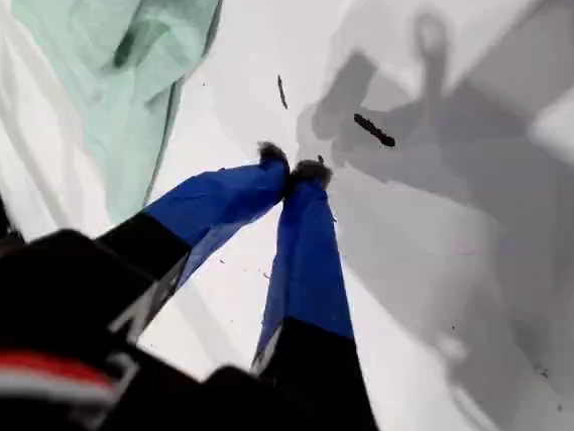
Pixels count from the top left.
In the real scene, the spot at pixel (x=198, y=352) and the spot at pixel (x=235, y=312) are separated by 7 centimetres, point to point.
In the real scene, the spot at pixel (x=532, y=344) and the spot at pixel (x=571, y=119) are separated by 5 centimetres, point to point.
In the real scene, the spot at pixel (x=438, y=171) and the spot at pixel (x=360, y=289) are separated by 5 centimetres, point to point.
